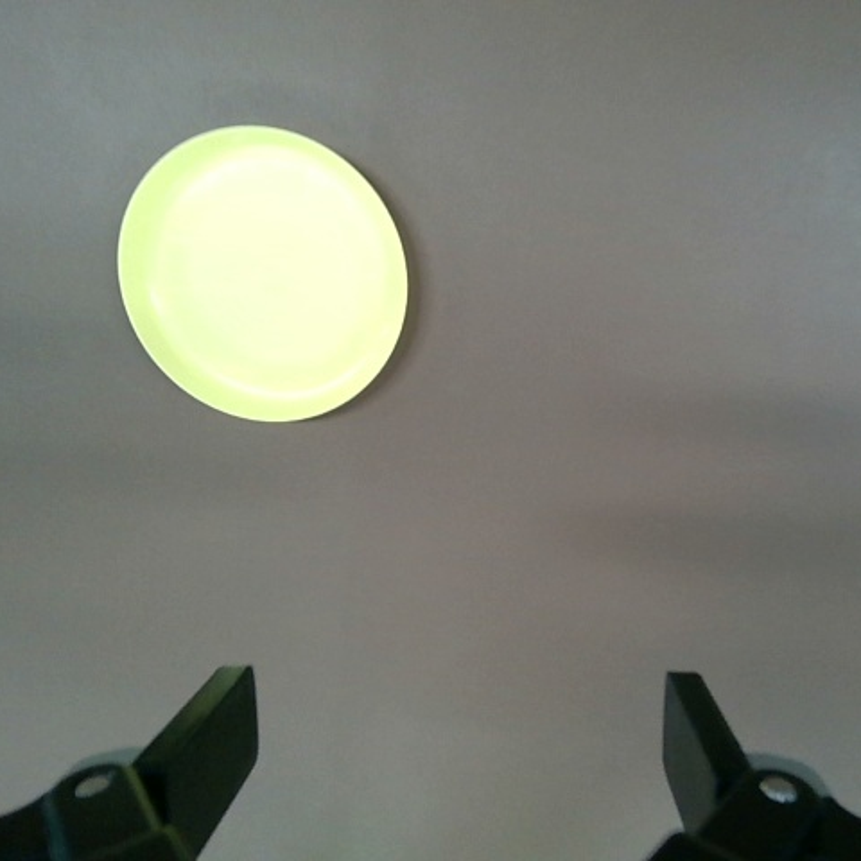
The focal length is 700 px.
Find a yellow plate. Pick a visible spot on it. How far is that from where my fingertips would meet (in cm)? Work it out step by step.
Where the fingertips would meet: at (468, 686), depth: about 16.4 cm
Yellow plate: at (264, 264), depth: about 44.9 cm
Forward = object depth - fingertip depth = 44.9 - 16.4 = 28.5 cm
Right of the fingertips: about -15.1 cm
Down from the fingertips: about -16.9 cm
Distance = sqrt(forward^2 + right^2 + down^2) = sqrt(28.5^2 + (-15.1)^2 + (-16.9)^2) = 36.4 cm
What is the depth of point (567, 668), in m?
0.53
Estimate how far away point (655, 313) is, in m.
0.46
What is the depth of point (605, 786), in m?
0.56
